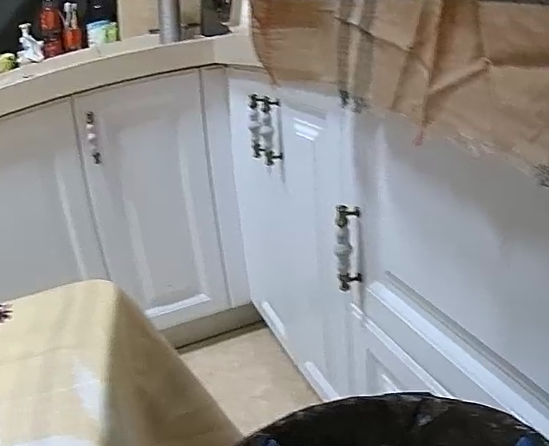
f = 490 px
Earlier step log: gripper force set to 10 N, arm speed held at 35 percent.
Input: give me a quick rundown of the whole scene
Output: This looks like a kitchen corner with panelled cupboards under a curved countertop, and some bottles at the back left. A covered table edge is at the lower left and a lined bin is at the bottom. A brown, creased sheet of material hangs down at the upper right.
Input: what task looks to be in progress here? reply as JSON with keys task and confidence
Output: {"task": "unclear, possibly throwing something away", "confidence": "low"}
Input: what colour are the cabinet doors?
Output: The cabinet doors are white.
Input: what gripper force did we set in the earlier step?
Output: The gripper force was set to 10 N.
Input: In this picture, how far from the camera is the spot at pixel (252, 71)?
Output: 900 mm
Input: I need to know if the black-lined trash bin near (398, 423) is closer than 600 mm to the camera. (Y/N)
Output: Y
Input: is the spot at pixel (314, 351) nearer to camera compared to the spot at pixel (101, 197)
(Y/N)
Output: Y
